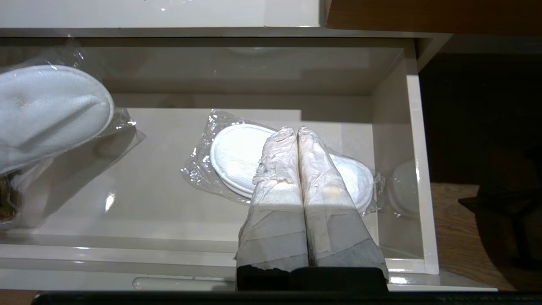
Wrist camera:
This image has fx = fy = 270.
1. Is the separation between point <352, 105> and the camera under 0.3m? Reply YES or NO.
NO
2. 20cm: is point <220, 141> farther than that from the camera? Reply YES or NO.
YES
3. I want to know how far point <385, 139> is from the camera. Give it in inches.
Approximately 17.3in
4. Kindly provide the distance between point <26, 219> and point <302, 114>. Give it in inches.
Approximately 20.9in
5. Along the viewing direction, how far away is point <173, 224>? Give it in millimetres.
Approximately 467mm
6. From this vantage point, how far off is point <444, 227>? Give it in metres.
Approximately 0.832m
